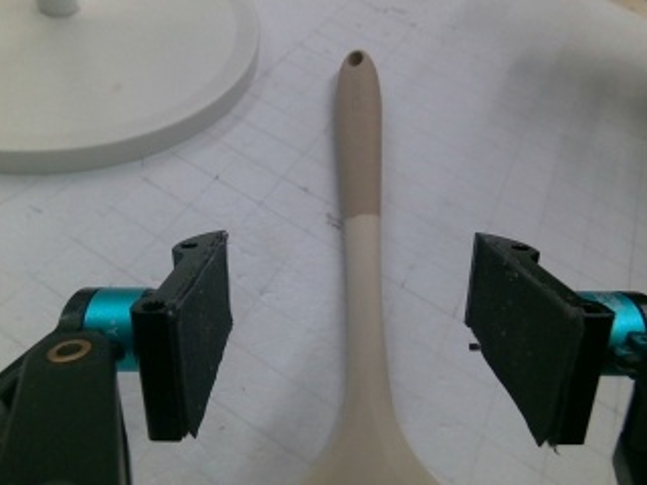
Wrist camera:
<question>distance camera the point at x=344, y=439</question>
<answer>145 mm.</answer>
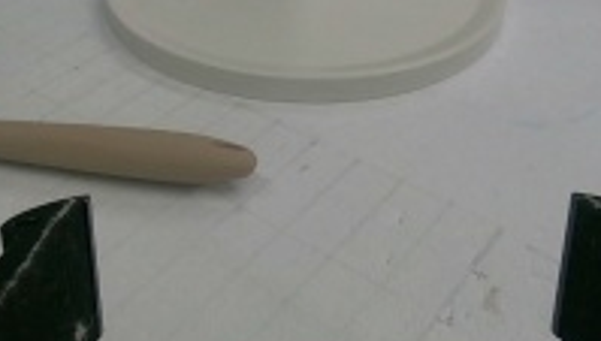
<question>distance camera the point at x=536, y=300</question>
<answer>204 mm.</answer>
